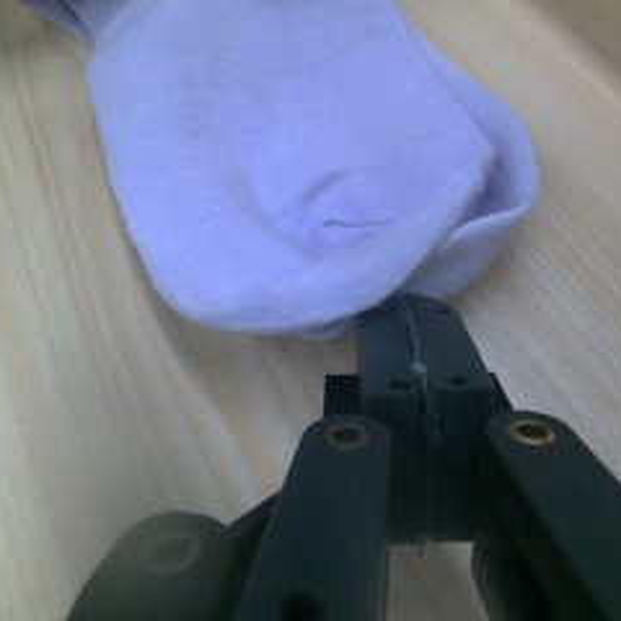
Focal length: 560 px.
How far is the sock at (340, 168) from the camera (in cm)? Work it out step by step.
True size ~ 8.1 cm
Edge pixels: (109, 168), (534, 168)
Size in the image = 534 - 109 = 425 px
Distance = focal length * true size / size in the image = 560 * 8.1 / 425 = 10.7 cm
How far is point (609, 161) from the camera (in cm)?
13.4
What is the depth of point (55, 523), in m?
0.104
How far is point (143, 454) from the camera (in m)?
0.109
